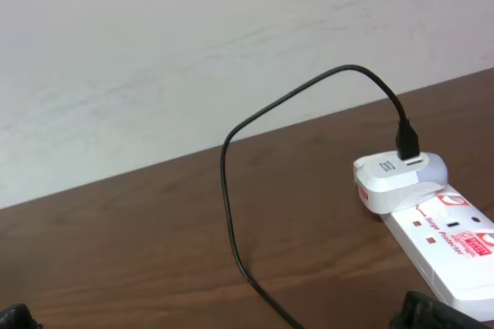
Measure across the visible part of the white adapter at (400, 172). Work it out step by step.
True size ≈ 5.1 cm
Edge pixels: (395, 151), (408, 206)
Apparent size = √((408 − 395)² + (206 − 151)²) = 57 px
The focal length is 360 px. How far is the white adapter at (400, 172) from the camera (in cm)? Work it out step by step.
Distance from the camera = focal length × true size ÷ apparent size = 360 × 5.1 ÷ 57 = 32.2 cm
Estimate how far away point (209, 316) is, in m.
0.314
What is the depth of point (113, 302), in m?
0.369
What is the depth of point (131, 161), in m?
0.625
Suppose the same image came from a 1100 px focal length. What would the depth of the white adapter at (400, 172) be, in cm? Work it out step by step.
Distance from the camera = focal length × true size ÷ apparent size = 1100 × 5.1 ÷ 57 = 98.4 cm
